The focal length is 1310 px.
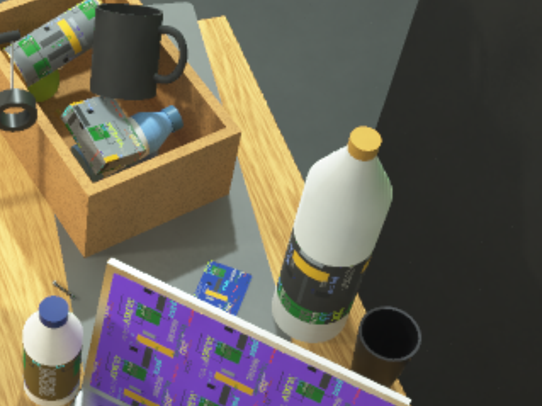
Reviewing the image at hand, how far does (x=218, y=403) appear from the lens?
131.7 cm

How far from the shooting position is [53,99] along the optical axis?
5.343ft

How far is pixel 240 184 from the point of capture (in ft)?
5.238

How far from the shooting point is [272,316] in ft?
4.889

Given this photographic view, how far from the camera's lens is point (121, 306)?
1.288 meters

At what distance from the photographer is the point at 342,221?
129.2 centimetres

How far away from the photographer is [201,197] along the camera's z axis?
1.552 m

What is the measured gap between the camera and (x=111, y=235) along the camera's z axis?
1494 mm

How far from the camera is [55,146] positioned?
1.437 m
